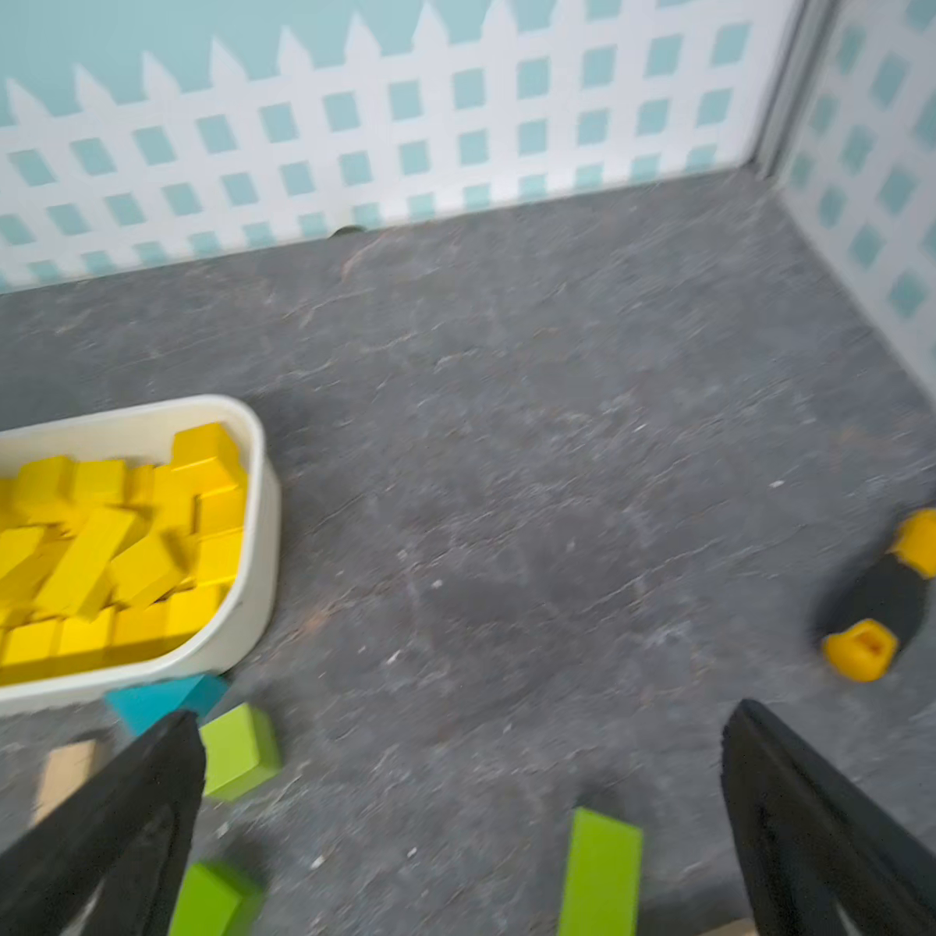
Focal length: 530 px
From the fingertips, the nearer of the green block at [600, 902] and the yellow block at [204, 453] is the green block.
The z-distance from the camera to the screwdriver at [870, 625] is 26.9 cm.
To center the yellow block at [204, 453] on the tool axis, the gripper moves 16.2 cm to the left and 6.2 cm down.
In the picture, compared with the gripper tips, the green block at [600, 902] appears lower.
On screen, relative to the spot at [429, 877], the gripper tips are higher.
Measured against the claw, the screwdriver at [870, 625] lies right.
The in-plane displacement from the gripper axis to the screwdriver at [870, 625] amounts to 21.2 cm to the right and 10.7 cm down.
